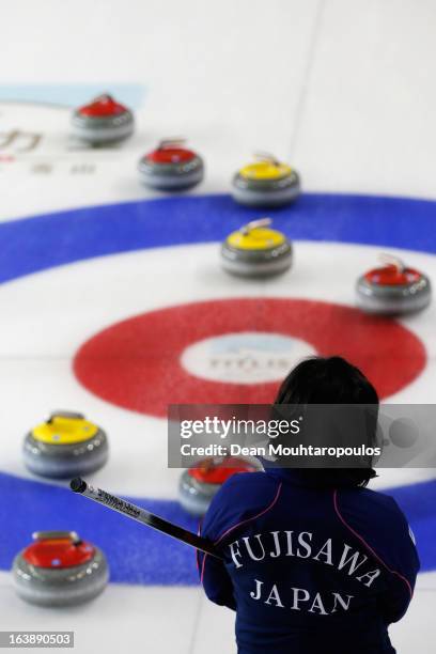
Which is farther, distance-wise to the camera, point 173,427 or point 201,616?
point 173,427

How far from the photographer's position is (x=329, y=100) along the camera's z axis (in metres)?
18.5

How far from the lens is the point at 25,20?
2198cm

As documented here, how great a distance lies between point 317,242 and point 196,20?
7.32m

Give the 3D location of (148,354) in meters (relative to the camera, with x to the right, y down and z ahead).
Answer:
(-0.29, 0.11, 12.27)

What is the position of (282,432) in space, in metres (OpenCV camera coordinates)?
(0.12, 0.20, 5.61)

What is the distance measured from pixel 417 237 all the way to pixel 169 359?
2631 mm

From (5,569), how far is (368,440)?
3.84 metres

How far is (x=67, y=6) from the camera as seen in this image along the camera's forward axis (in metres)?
22.4

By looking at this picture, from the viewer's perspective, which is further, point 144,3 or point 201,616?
point 144,3

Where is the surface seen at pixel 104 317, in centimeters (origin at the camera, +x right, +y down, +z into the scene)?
(-51, -4, 1302)

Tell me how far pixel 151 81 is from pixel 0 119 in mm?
1659

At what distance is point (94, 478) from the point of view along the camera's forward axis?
10.4 metres

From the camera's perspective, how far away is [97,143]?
1731cm

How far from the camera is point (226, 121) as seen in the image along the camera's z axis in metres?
18.0

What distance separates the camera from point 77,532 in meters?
9.67

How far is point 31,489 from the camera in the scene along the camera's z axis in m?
10.2

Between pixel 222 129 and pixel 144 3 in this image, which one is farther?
pixel 144 3

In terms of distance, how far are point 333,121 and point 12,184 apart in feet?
8.29

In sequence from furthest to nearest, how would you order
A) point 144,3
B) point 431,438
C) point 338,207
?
1. point 144,3
2. point 338,207
3. point 431,438

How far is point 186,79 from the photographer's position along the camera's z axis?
19578 millimetres

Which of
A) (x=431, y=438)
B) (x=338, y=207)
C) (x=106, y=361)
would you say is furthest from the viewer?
(x=338, y=207)

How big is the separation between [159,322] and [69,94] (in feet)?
21.0
